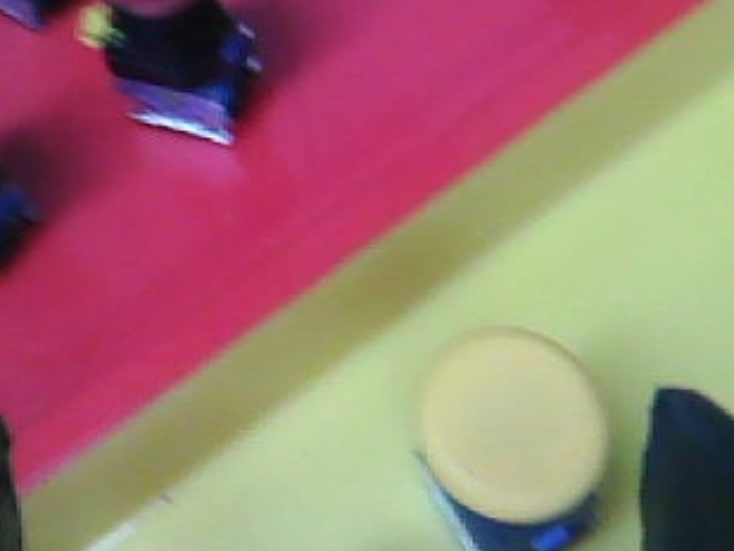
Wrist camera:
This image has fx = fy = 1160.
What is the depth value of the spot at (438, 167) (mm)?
321 millimetres
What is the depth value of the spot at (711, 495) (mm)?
101 millimetres
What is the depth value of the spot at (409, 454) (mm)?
320 millimetres
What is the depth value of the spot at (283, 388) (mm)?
323 millimetres
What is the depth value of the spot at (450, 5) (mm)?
377 millimetres
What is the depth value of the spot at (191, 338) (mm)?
306 millimetres
